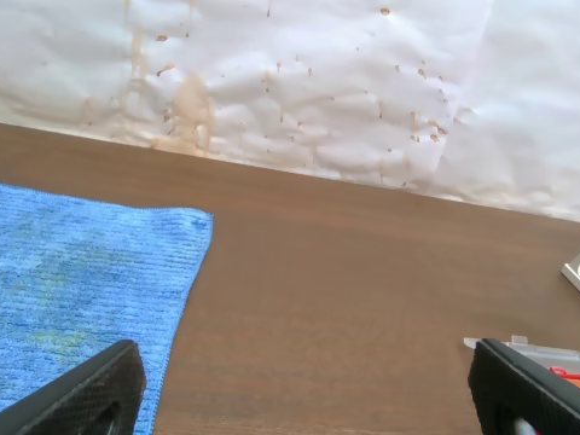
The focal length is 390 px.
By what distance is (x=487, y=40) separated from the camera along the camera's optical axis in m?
0.534

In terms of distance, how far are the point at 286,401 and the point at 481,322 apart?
0.743ft

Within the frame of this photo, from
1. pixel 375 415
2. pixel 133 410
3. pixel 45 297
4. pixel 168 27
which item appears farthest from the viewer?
pixel 168 27

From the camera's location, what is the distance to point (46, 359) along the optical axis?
10.46 inches

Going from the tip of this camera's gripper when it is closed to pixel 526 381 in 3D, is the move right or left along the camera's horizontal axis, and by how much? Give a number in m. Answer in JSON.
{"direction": "right", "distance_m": 0.041}

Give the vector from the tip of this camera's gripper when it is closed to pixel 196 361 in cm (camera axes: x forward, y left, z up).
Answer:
(19.3, 7.1, -7.0)

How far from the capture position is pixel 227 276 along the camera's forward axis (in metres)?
0.377

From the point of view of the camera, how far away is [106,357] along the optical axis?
8.7 cm

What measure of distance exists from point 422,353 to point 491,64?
17.02 inches

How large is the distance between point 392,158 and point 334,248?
0.759 feet

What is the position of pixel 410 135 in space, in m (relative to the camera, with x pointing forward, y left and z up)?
(0.596, -0.184, 0.125)

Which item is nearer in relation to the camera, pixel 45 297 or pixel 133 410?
pixel 133 410

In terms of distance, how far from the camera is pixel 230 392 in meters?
0.272

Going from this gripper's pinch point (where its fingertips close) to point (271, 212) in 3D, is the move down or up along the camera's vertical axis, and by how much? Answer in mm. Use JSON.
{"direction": "up", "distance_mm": 43}

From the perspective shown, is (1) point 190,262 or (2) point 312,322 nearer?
(2) point 312,322

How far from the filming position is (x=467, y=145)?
0.605 metres

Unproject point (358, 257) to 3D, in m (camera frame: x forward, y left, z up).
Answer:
(0.445, -0.078, -0.046)

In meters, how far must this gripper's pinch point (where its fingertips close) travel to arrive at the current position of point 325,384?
0.216

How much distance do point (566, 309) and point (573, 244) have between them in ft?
0.649

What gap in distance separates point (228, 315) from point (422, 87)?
1.414 ft

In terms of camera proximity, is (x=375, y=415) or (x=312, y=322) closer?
(x=375, y=415)

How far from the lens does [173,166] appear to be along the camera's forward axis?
1.829ft

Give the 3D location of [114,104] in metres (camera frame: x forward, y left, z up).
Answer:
(0.571, 0.255, 0.164)

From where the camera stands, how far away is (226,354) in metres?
0.299

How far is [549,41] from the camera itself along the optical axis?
536 millimetres

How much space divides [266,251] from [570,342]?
0.322 m

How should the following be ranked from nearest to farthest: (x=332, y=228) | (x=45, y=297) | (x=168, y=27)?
(x=45, y=297) < (x=332, y=228) < (x=168, y=27)
